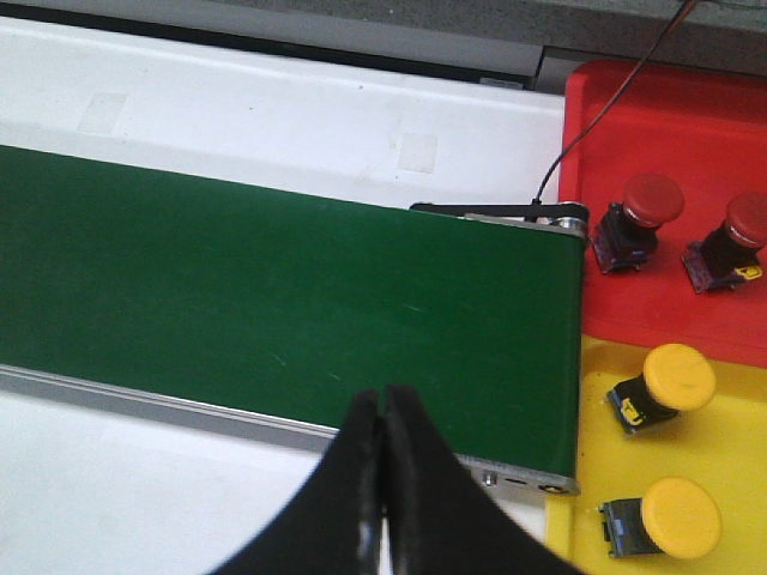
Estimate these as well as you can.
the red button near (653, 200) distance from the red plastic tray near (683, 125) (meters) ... 0.172
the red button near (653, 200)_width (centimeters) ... 3.7
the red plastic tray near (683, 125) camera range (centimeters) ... 50.5
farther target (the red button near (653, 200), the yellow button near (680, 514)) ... red button
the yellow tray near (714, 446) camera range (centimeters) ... 38.0
